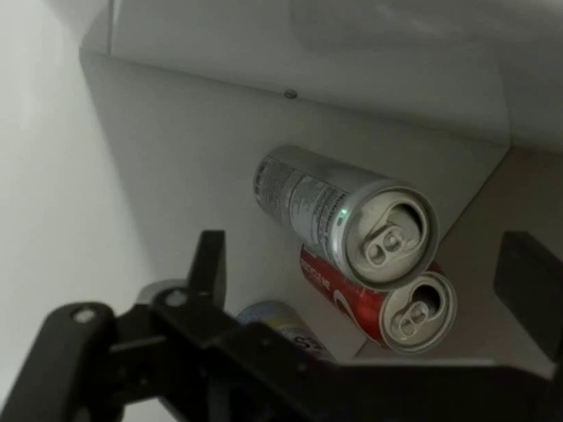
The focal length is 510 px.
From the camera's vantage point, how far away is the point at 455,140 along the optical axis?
430mm

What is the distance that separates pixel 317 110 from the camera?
38.7 cm

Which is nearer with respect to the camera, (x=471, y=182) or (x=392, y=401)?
(x=392, y=401)

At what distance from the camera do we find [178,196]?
369 mm

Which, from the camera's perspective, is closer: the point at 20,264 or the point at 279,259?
the point at 20,264

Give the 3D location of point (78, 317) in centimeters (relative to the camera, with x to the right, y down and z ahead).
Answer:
(-4.3, 2.2, 10.5)

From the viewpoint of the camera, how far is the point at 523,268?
0.146 meters

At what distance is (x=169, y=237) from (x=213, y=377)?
11.34 inches

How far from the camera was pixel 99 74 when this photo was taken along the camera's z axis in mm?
333

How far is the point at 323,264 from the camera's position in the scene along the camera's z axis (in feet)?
1.170

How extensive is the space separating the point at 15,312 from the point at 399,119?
1.045ft

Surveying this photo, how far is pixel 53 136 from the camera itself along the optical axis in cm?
33.2

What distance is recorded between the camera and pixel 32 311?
0.353 meters

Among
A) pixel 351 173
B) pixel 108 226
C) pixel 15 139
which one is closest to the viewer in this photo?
pixel 351 173

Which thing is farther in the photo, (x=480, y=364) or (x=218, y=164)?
(x=218, y=164)

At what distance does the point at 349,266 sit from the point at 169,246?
0.569 ft

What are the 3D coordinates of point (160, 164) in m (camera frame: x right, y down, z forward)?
(-0.087, -0.034, 0.359)

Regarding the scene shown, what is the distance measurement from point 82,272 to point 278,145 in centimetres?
17.1

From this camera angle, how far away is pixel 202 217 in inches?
14.91

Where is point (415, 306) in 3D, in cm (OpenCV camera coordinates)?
(7.8, 5.6, 29.9)

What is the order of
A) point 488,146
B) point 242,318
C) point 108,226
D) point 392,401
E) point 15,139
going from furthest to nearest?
point 488,146
point 242,318
point 108,226
point 15,139
point 392,401

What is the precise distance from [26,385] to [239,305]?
0.322 meters

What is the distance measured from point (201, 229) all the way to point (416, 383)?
30.0 cm
